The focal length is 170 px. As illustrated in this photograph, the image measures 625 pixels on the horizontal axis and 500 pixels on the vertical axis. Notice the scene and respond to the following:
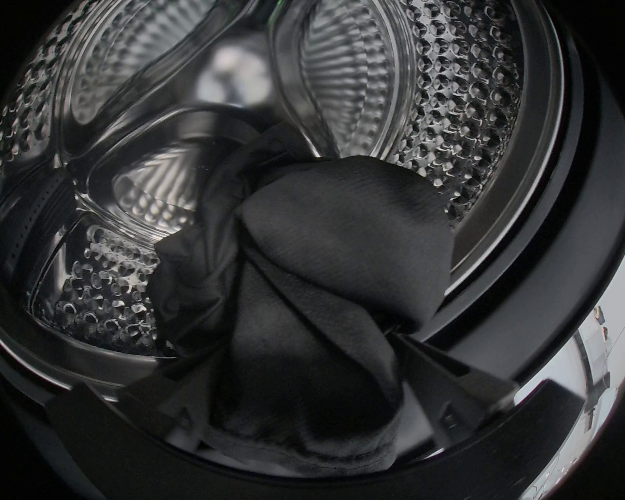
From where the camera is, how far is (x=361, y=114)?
197mm

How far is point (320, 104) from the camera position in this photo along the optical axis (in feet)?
0.540

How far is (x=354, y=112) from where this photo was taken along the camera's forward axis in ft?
0.629

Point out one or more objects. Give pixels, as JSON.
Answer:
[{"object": "bunched black cloth", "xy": [338, 234]}, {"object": "shiny dimpled drum", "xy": [403, 84]}]

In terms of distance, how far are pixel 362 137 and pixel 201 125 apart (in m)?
0.218

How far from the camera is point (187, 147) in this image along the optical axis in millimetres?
143

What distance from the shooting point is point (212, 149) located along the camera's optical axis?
0.513 ft

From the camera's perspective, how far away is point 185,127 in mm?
124

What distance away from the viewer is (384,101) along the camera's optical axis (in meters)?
0.184

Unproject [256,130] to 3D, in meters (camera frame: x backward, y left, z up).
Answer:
(-0.159, 0.063, 0.132)

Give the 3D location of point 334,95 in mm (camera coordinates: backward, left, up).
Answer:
(-163, -28, 191)

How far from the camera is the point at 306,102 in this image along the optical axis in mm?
156
